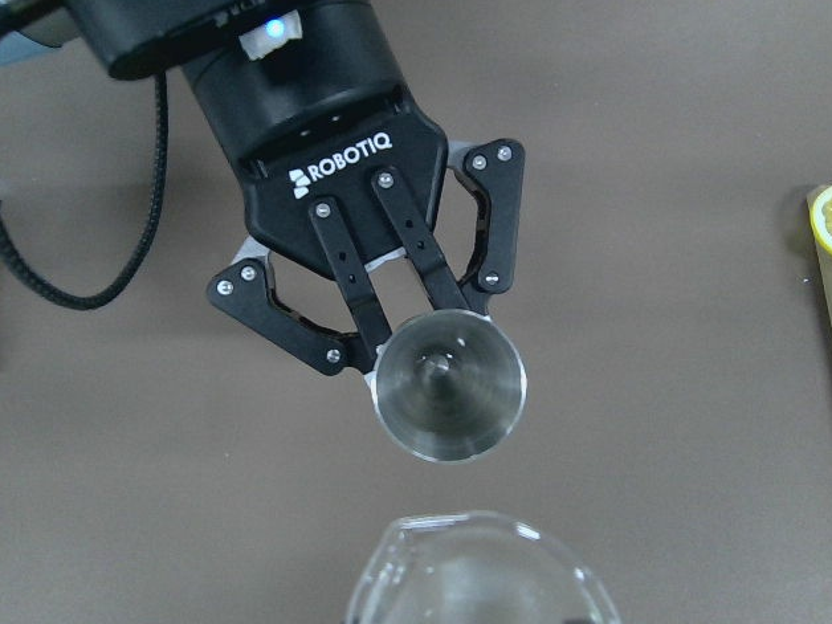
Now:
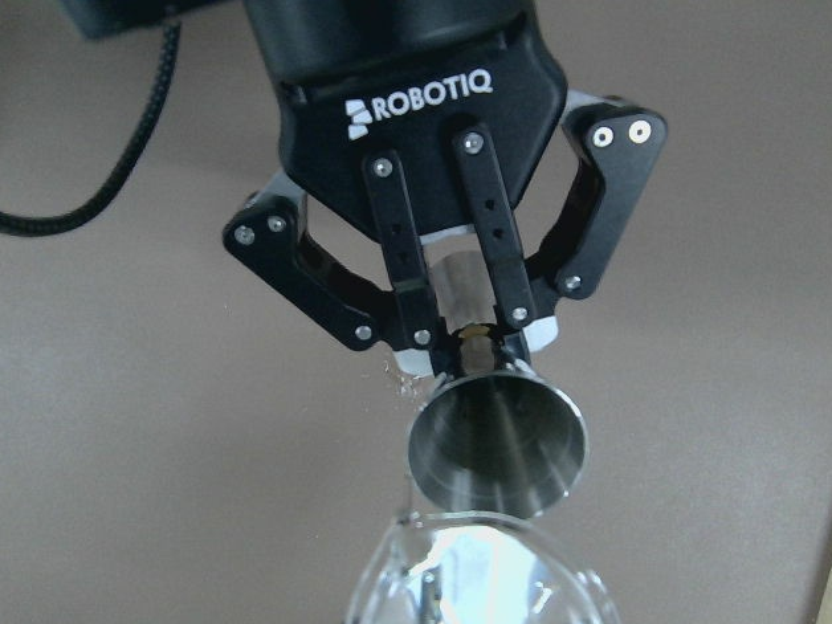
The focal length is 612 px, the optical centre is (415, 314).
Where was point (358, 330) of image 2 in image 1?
[328, 354]
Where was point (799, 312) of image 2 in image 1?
[740, 348]
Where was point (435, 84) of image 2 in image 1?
[350, 148]
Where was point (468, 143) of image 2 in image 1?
[382, 179]
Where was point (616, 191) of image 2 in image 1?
[502, 198]
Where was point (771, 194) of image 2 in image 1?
[676, 257]
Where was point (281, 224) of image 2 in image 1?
[253, 273]
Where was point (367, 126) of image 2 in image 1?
[307, 187]
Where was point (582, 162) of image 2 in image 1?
[474, 191]
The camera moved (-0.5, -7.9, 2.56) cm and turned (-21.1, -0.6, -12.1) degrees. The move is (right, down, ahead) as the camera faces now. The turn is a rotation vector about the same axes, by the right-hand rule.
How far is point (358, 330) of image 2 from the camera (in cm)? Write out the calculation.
Same point in image 1: (328, 354)
Lens distortion: small
With the camera's turn undone = (328, 354) rotated by (21.1, 0.6, 12.1) degrees = (348, 105)
Shift in y = 105 - 330 = -225 px
Pixels from centre = 105 - 314 = -209 px
Depth = (focal length × move down - pixels from centre × move ahead) / shift = (612 × (-7.9) - (-209) × 2.56) / (-225) = (-4834.8 - (-535.04)) / (-225) = -4299.76 / (-225) = 19.1 cm
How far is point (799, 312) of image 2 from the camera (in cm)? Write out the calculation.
Same point in image 1: (740, 348)
Lens distortion: small
With the camera's turn undone = (740, 348) rotated by (21.1, 0.6, 12.1) degrees = (767, 190)
Shift in y = 190 - 312 = -122 px
Pixels from centre = 190 - 314 = -124 px
Depth = (focal length × move down - pixels from centre × move ahead) / shift = (612 × (-7.9) - (-124) × 2.56) / (-122) = (-4834.8 - (-317.44)) / (-122) = -4517.36 / (-122) = 37.0 cm
